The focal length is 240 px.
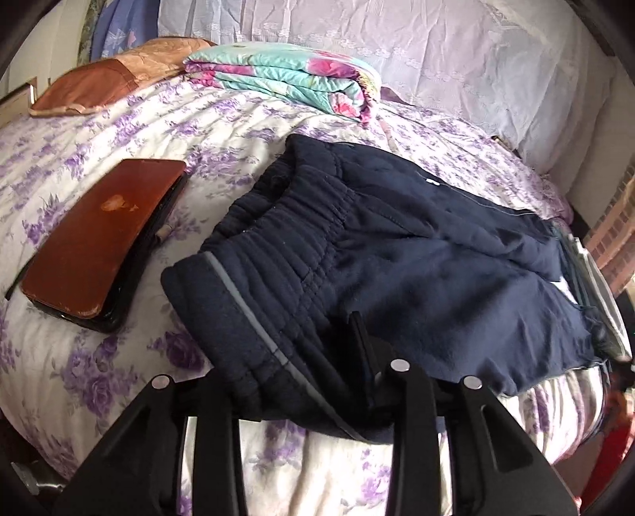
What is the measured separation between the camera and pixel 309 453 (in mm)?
81

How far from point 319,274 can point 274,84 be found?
0.451 meters

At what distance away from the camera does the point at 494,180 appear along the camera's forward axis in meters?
0.572

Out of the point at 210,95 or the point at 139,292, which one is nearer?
the point at 139,292

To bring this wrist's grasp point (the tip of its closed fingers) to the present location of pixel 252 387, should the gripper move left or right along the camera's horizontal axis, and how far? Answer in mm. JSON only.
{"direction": "left", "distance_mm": 21}

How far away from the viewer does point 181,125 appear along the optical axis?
231 millimetres

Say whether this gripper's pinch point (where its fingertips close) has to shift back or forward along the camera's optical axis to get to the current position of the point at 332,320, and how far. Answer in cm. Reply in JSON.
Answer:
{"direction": "back", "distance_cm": 2.1}

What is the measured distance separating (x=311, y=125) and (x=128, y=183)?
28.0 centimetres

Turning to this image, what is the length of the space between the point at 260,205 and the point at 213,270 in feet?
0.221

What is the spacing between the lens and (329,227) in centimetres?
14.7

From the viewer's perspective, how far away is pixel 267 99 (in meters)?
0.374

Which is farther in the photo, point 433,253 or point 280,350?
point 433,253

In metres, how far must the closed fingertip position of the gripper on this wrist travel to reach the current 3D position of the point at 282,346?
0.045

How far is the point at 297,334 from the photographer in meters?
0.096

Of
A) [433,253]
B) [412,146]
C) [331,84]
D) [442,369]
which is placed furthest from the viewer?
[412,146]

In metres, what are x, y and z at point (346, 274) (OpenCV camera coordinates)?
(0.017, 0.007, 0.133)

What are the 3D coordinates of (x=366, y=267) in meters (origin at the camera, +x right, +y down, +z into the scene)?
(0.030, 0.004, 0.142)

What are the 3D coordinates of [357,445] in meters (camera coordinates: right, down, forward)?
(0.020, 0.085, 0.088)

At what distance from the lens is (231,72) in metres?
0.375

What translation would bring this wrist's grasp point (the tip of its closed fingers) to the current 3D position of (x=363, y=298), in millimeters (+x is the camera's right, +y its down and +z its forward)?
(27, -14, 1)

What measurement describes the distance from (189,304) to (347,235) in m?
0.102

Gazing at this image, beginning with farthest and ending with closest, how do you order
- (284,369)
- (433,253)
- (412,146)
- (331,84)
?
1. (412,146)
2. (331,84)
3. (433,253)
4. (284,369)

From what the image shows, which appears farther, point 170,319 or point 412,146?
point 412,146

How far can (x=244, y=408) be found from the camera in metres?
0.069

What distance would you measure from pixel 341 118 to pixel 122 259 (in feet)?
1.406

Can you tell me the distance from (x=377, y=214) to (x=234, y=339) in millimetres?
131

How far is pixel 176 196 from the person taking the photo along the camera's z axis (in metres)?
0.160
